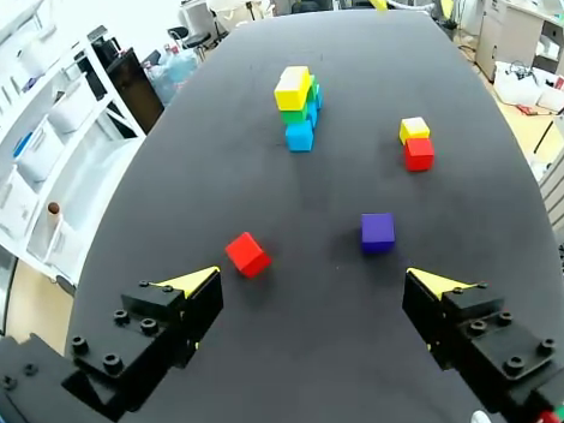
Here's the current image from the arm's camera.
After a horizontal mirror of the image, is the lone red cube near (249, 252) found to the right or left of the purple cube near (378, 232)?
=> right
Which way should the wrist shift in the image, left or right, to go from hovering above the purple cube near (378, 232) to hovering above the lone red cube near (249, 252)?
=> left
